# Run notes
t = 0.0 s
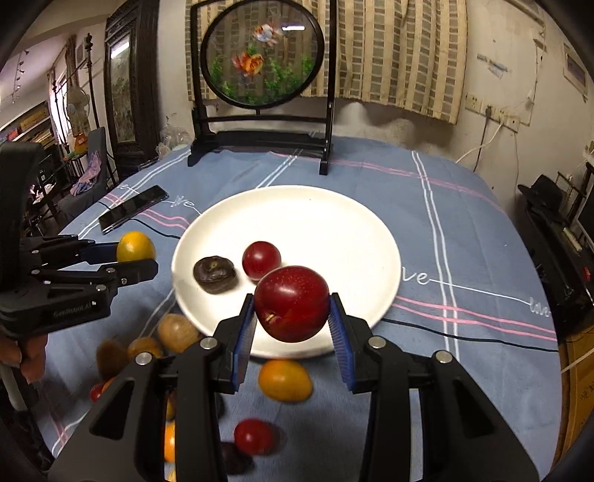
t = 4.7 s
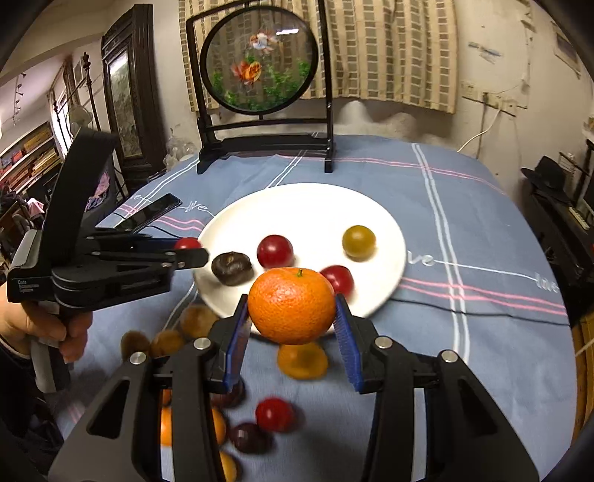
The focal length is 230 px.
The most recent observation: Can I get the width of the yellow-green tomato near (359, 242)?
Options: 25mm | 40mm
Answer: 40mm
